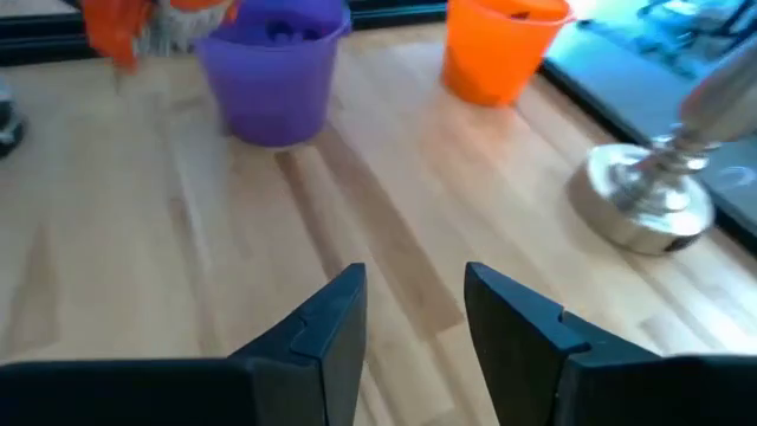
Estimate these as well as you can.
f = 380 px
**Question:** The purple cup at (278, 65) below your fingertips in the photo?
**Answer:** No.

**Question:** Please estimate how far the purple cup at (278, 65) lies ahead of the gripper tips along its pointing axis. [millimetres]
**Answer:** 249 millimetres.

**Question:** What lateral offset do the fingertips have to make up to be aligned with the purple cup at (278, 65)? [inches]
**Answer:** 4.0 inches left, roughly.

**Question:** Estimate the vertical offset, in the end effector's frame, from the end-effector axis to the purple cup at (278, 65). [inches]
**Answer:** Move the gripper 2.3 inches up.

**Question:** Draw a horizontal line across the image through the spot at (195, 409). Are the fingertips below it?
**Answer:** No.

